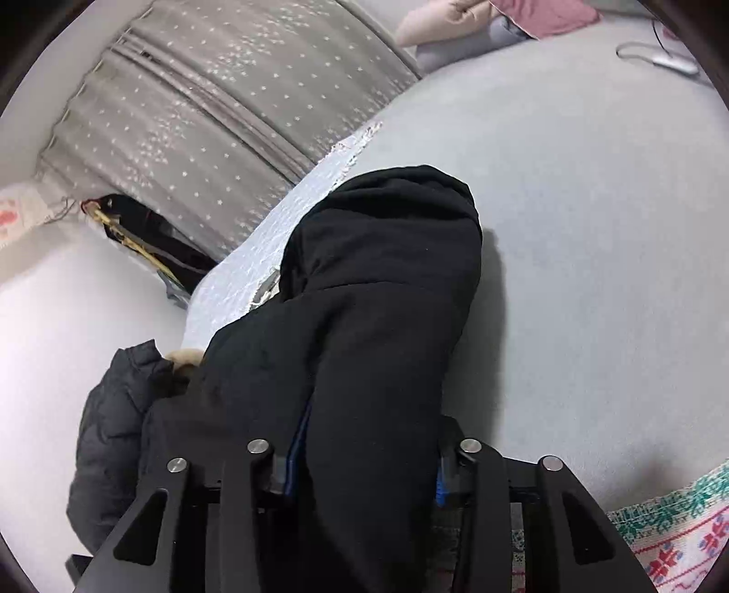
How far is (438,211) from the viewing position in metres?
0.152

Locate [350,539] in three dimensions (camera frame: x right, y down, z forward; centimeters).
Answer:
(-0.4, 6.2, 6.2)

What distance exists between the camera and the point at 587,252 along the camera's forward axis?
0.396ft

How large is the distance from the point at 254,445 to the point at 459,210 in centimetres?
15.4

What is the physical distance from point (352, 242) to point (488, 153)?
0.224 m

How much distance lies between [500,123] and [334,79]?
1.970 meters

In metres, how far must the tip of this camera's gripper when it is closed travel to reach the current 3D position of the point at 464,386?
0.049

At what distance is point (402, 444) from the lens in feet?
0.266

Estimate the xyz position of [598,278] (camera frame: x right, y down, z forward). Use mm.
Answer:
(121, -22, 109)

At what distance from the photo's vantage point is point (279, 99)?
4.771ft

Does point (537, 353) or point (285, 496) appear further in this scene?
point (537, 353)

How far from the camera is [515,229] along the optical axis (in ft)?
0.543

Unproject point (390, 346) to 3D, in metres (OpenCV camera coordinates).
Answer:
(0.008, 0.009, 0.100)

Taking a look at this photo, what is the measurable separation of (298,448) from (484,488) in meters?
0.059

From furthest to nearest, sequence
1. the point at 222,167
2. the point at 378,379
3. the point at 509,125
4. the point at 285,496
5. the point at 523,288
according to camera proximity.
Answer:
the point at 222,167 → the point at 509,125 → the point at 523,288 → the point at 378,379 → the point at 285,496

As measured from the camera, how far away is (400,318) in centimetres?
10.6

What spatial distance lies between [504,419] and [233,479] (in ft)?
0.352

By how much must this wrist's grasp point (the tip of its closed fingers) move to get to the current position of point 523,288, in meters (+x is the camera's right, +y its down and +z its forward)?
(0.086, -0.054, 0.010)

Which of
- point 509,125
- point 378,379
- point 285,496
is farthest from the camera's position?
point 509,125

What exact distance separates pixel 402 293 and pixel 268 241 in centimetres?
66.7

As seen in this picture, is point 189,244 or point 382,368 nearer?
point 382,368

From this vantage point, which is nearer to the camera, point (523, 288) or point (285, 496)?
point (285, 496)

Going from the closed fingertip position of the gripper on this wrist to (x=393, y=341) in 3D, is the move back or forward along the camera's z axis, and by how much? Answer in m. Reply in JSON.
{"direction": "back", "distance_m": 0.028}

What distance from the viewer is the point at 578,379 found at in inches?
3.71

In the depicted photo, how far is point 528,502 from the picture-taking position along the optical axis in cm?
6.0

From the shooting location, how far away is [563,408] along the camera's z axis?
0.305ft

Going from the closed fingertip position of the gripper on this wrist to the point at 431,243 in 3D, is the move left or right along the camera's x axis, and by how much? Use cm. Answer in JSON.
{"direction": "right", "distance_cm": 3.2}
